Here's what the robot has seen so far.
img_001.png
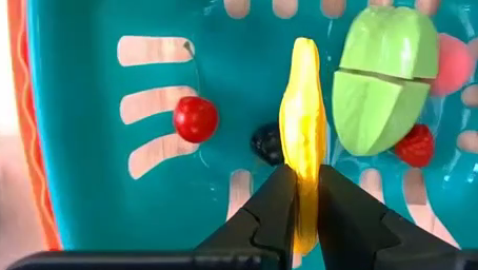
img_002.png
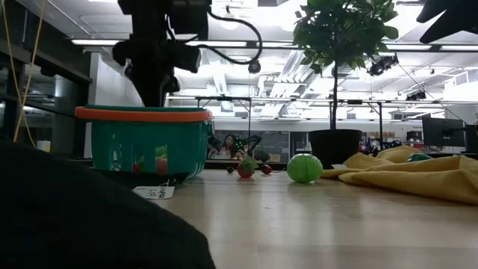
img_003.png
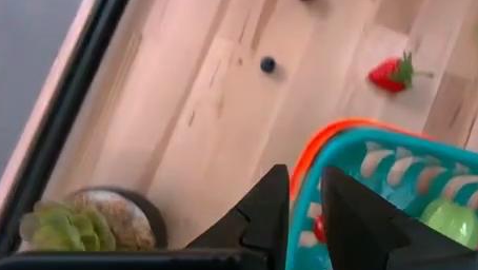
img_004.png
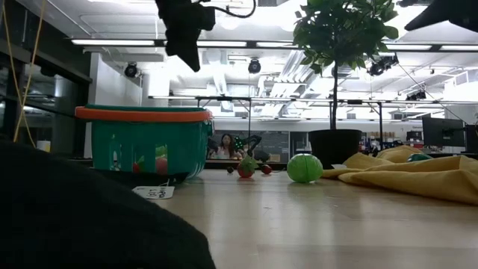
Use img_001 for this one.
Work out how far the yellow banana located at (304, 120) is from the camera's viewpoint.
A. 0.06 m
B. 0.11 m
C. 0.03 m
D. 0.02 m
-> B. 0.11 m
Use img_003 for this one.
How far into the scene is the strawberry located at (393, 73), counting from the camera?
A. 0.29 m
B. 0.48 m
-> A. 0.29 m
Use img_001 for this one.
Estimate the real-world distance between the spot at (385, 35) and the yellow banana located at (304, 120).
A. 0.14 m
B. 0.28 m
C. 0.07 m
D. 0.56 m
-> C. 0.07 m
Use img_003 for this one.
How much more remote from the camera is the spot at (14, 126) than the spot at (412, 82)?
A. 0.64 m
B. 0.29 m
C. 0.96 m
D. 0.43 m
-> C. 0.96 m
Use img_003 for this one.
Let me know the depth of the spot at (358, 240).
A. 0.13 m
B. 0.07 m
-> B. 0.07 m
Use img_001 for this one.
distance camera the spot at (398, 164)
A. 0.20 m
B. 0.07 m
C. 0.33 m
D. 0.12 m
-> A. 0.20 m
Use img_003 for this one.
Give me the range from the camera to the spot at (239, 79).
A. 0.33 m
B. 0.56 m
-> A. 0.33 m
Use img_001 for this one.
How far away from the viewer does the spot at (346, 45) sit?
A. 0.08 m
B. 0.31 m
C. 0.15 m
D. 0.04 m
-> C. 0.15 m
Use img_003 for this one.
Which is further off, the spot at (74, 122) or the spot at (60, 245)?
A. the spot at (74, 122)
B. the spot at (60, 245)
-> A. the spot at (74, 122)
